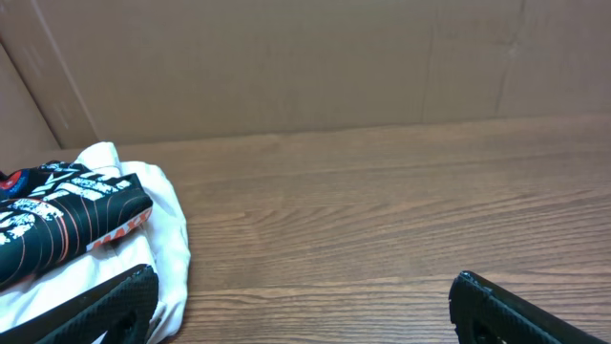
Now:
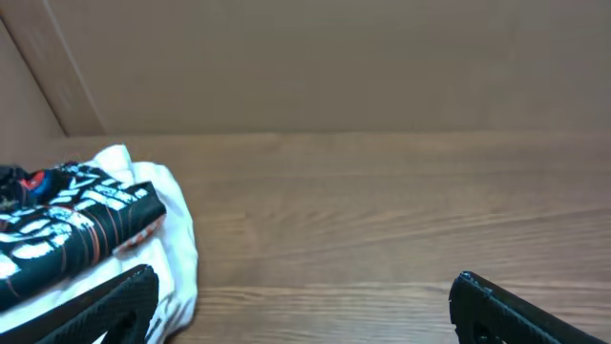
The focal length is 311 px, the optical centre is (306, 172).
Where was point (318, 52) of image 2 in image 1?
[316, 44]
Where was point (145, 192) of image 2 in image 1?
[128, 183]
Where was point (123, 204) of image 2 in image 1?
[101, 195]
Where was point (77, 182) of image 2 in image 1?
[54, 177]
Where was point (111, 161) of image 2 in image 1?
[96, 159]
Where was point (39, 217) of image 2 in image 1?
[2, 210]
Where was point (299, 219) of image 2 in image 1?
[304, 215]
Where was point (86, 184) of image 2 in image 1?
[63, 178]
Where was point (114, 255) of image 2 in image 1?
[89, 252]
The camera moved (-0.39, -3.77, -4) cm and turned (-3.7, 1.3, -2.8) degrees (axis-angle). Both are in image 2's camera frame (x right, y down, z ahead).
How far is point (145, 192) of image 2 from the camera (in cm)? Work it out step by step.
Match in image 1: (128, 183)
Lens distortion: small
Corrected for the turn = (128, 183) rotated by (3.7, -1.3, 2.8) degrees = (119, 154)
Shift in y = 154 - 192 = -38 px
Pixels from centre = 154 - 172 = -18 px
Depth = (focal length · move down - pixels from centre · move ahead) / shift = (311 · (-3.77) - (-18) · (-4)) / (-38) = (-1172.47 - 72) / (-38) = -1244.47 / (-38) = 32.7 cm
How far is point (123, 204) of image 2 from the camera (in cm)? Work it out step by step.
Match in image 1: (101, 195)
Lens distortion: small
Corrected for the turn = (101, 195) rotated by (3.7, -1.3, 2.8) degrees = (91, 165)
Shift in y = 165 - 204 = -39 px
Pixels from centre = 165 - 172 = -7 px
Depth = (focal length · move down - pixels from centre · move ahead) / shift = (311 · (-3.77) - (-7) · (-4)) / (-39) = (-1172.47 - 28) / (-39) = -1200.47 / (-39) = 30.8 cm
